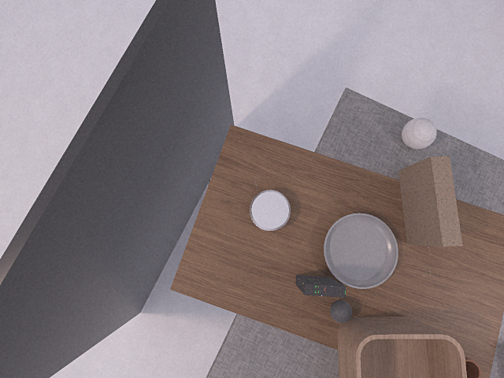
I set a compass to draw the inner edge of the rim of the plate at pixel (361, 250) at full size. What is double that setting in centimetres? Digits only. 14.8
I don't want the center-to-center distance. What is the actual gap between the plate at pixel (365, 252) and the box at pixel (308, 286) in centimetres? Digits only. 0.7
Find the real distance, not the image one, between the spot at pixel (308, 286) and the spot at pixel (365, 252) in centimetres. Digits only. 18.6
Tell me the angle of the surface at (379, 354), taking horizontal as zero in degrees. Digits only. 0
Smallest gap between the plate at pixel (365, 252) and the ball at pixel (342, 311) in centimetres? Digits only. 3.1
